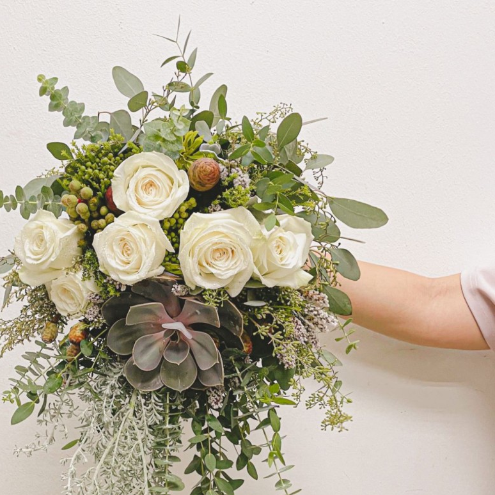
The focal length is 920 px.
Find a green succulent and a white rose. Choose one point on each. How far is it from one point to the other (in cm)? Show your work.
Green succulent: at (169, 336), depth ~ 88.1 cm
White rose: at (219, 249), depth ~ 83.7 cm
Gap across the image ~ 9.1 cm
Depth gap = 88.1 - 83.7 = 4.4 cm
Total distance = sqrt(gap across the image**2 + depth gap**2) = sqrt(9.1**2 + 4.4**2) = 10.1 cm
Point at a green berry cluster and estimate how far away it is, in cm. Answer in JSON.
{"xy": [96, 164], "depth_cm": 88.4}
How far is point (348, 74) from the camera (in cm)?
113.9
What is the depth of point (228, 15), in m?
1.14
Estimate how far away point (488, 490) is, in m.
1.22
